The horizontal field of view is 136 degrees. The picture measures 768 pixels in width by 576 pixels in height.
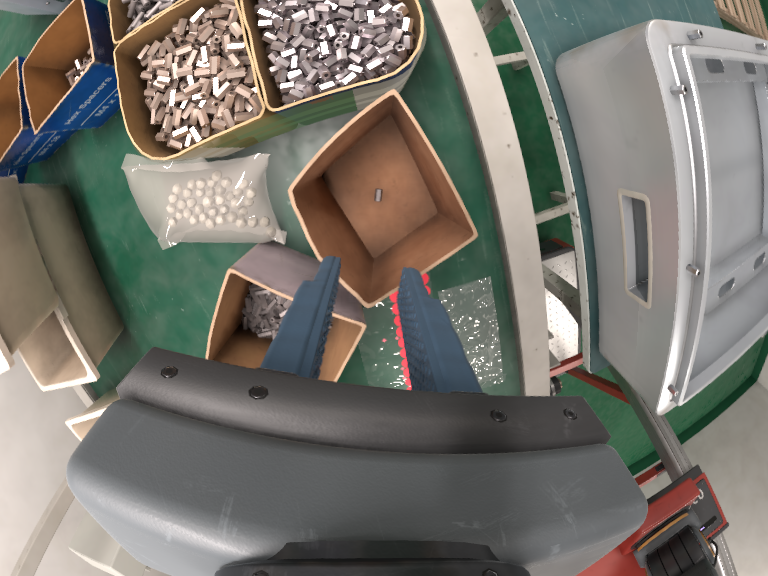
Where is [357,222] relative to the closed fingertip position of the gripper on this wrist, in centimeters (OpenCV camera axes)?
(-2.1, -6.8, 15.3)

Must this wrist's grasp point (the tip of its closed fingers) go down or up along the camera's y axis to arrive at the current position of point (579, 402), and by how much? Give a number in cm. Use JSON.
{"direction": "down", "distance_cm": 4.0}

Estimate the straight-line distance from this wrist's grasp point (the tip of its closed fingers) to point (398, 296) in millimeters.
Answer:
22

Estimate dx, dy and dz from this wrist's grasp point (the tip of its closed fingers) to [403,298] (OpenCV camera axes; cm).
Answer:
(2.1, 1.2, -2.1)

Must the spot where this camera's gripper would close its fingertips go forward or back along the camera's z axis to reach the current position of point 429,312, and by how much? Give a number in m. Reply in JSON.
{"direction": "back", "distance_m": 0.061}

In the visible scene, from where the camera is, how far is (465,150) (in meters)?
0.34

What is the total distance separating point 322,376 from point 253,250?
0.520 ft

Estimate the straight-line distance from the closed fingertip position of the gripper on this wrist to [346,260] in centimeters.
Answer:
9.2

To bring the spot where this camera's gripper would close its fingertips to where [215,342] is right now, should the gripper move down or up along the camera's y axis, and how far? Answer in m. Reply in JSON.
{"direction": "down", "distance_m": 0.062}

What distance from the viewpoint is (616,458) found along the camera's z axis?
59mm

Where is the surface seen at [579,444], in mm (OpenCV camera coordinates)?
(51, 41, 67)

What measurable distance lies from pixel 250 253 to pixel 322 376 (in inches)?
6.20

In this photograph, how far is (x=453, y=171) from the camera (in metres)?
0.34

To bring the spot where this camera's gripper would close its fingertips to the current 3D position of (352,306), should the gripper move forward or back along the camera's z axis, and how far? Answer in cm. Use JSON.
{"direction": "forward", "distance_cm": 9.4}

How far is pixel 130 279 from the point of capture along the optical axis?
0.38 meters

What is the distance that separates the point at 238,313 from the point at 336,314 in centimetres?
16.8

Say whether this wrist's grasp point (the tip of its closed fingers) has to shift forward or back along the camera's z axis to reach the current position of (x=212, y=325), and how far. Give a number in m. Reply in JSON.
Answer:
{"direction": "forward", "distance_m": 0.065}

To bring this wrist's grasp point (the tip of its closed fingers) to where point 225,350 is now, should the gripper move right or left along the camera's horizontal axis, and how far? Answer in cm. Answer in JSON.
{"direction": "left", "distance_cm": 17.2}

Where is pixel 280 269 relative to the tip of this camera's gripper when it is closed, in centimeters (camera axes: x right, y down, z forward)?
(-9.1, -1.2, 9.6)

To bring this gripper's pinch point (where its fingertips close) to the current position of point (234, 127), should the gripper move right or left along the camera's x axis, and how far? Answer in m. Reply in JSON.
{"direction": "left", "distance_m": 0.106}
